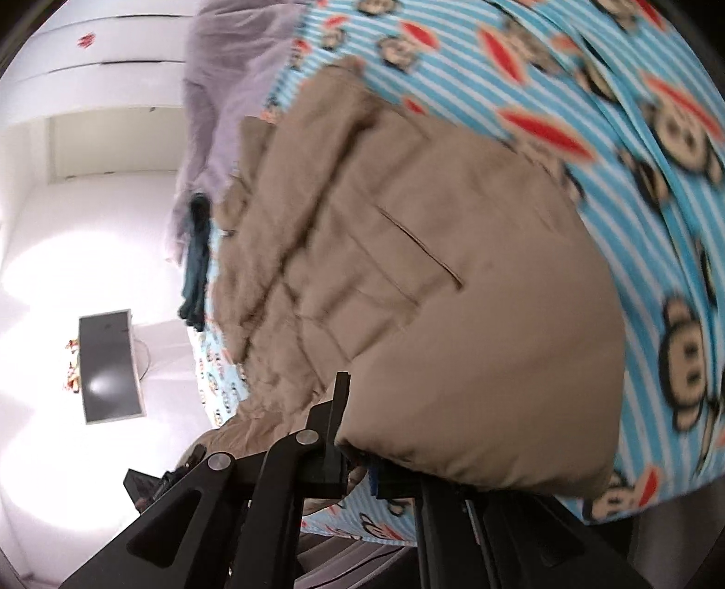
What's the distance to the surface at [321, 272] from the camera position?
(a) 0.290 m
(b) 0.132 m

a

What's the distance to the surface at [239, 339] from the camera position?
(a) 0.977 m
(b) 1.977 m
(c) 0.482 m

c

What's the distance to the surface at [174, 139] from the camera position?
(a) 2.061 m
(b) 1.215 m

a

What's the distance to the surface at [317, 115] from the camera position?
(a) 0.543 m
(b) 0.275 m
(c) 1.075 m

b

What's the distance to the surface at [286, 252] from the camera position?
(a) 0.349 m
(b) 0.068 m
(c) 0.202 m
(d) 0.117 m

a

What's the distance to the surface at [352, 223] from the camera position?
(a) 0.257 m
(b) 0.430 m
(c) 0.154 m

a

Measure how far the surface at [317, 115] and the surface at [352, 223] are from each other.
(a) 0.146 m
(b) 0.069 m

a

